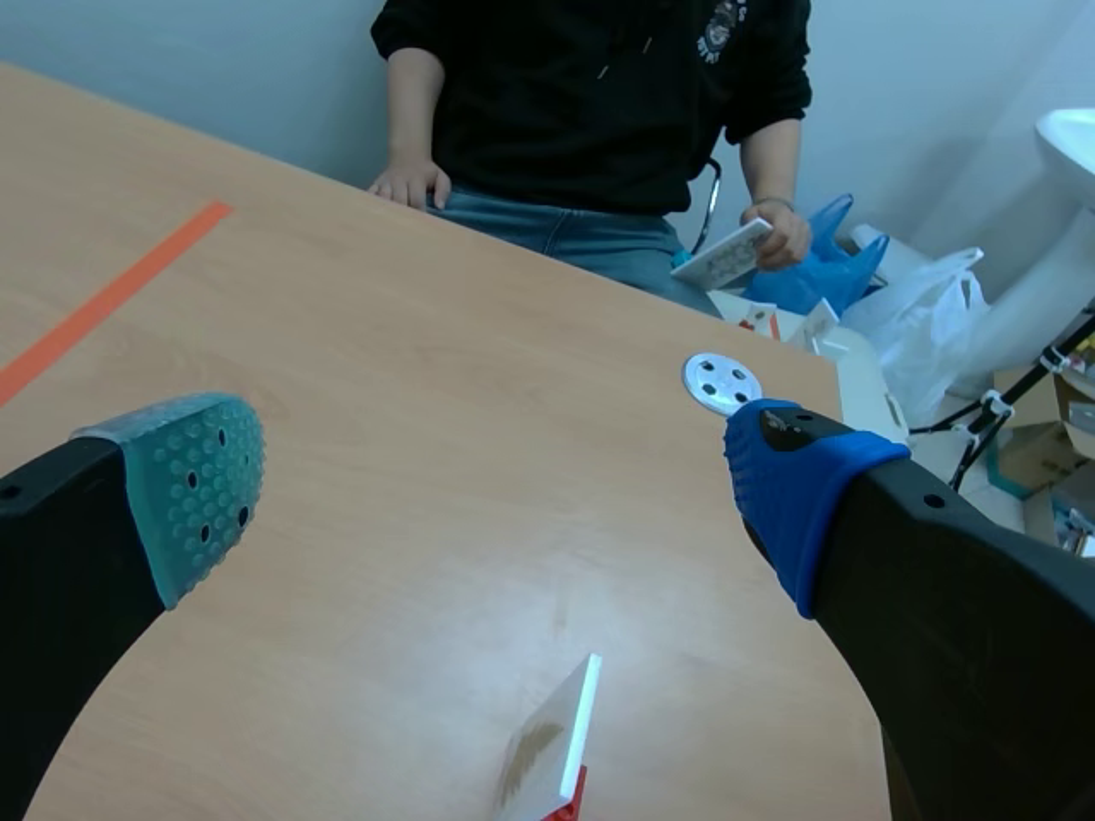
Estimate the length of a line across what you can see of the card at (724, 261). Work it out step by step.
Real span ≈ 12.4 cm
Edges: (691, 283), (769, 234)
Span in the image = √((769 - 691)² + (283 - 234)²) = 92 px
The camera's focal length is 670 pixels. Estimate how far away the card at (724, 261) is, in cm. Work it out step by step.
Distance from the camera = focal length · real span / span in the image = 670 · 12.4 / 92 = 90.3 cm
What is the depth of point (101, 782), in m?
0.295
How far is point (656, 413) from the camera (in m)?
0.542
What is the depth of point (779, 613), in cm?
44.5
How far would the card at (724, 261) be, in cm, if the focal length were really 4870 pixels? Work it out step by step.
Distance from the camera = focal length · real span / span in the image = 4870 · 12.4 / 92 = 656.4 cm
